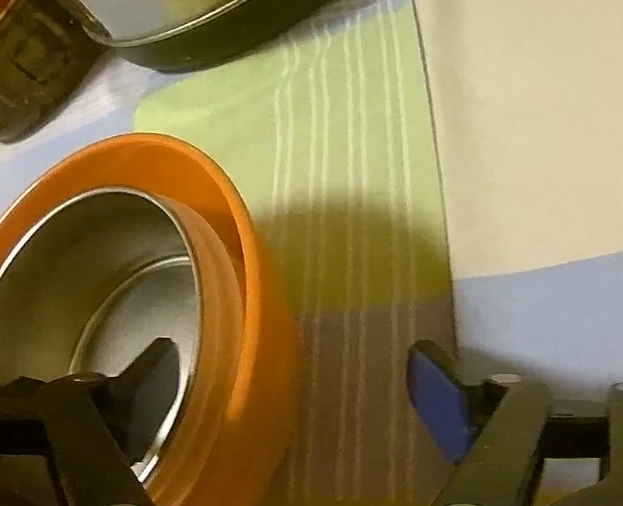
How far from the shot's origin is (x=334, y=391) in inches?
7.57

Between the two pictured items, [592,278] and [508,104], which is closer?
[592,278]

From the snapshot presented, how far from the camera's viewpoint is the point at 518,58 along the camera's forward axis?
0.205 meters

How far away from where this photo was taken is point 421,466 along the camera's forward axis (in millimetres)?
167

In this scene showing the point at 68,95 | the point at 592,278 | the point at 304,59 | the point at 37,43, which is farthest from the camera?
the point at 68,95

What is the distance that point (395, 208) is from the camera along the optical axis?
209 millimetres

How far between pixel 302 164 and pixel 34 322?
0.406 ft

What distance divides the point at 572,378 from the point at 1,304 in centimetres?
18.4

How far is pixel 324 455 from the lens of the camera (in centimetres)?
18.5

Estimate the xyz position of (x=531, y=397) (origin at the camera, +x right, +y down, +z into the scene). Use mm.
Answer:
(36, 24, 88)

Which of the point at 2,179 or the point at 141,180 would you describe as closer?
the point at 141,180

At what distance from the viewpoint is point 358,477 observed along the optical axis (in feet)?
0.578

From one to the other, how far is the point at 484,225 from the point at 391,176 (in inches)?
1.72

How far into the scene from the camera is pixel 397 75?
234 millimetres

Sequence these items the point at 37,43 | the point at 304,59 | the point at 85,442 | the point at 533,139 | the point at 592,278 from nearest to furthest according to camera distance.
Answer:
the point at 85,442 < the point at 592,278 < the point at 533,139 < the point at 304,59 < the point at 37,43

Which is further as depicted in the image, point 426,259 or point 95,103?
point 95,103

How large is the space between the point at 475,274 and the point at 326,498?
8.7 cm

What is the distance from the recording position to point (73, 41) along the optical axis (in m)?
0.359

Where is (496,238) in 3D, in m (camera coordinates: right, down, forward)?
(0.060, -0.004, 0.183)

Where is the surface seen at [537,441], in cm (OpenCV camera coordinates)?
(3.2, 2.7, 7.6)

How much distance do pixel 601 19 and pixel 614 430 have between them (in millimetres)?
177

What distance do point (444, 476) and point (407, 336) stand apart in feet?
0.156

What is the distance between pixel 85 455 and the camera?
0.236 feet
